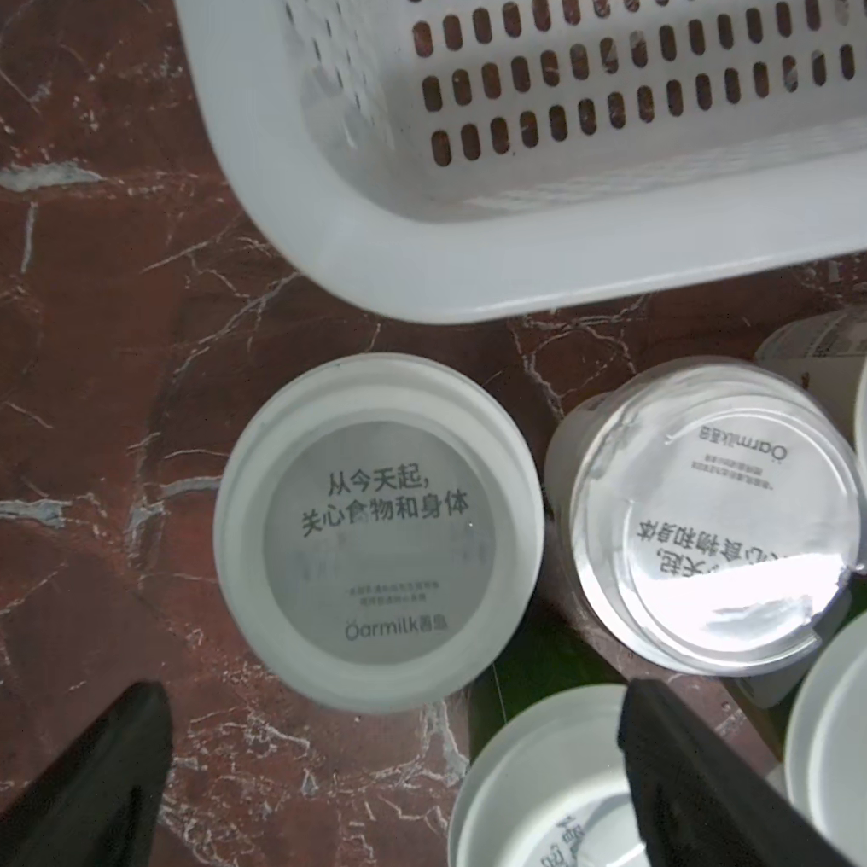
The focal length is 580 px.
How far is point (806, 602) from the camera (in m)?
0.14
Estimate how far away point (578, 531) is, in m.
0.14
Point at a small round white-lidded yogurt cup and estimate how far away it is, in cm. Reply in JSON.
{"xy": [381, 507], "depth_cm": 12.8}
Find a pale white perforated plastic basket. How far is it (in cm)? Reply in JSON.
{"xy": [545, 88], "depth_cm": 18.2}
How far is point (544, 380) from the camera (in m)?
0.19
